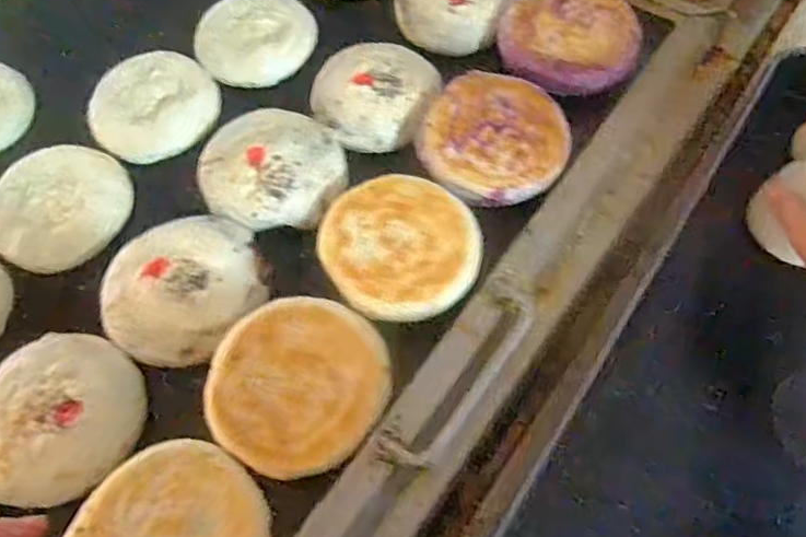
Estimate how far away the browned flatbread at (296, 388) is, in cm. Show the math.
Edge pixels: (204, 388), (392, 388)
Physical size ~ 11.3 cm
Size in pixels = 392 - 204 = 188 px
Focal length ~ 660 px
Depth = focal length * physical size / size in pixels = 660 * 11.3 / 188 = 39.7 cm
